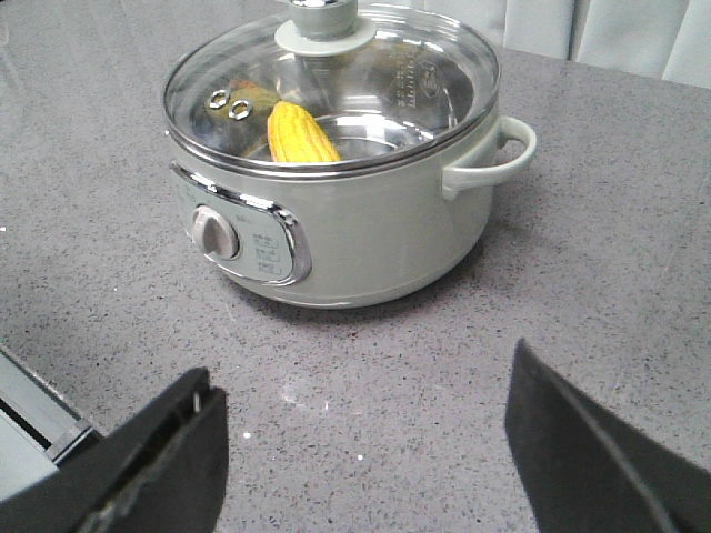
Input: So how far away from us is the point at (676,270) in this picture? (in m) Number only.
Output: 0.422
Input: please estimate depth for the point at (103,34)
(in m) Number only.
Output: 0.844
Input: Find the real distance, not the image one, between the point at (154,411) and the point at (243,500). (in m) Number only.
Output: 0.255
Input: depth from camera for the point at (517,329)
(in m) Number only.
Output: 0.392
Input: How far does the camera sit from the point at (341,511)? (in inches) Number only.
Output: 12.2
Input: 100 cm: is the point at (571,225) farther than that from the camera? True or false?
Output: false
